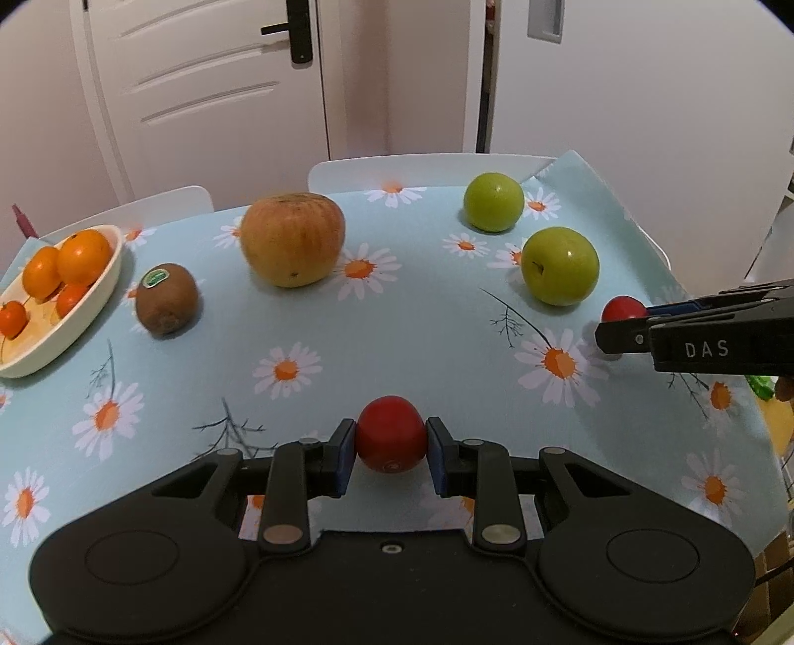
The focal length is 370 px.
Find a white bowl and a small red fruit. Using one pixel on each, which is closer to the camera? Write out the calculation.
White bowl: pixel (102, 293), depth ≈ 23.5 cm
Small red fruit: pixel (391, 434), depth ≈ 13.9 cm
Depths: 13.9 < 23.5
Answer: small red fruit
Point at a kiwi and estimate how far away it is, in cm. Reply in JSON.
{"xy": [166, 299], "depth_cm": 21.3}
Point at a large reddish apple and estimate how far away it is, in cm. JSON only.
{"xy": [293, 239], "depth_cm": 21.9}
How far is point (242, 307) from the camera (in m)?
0.25
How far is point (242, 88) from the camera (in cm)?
89.5
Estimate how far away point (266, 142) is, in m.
1.06
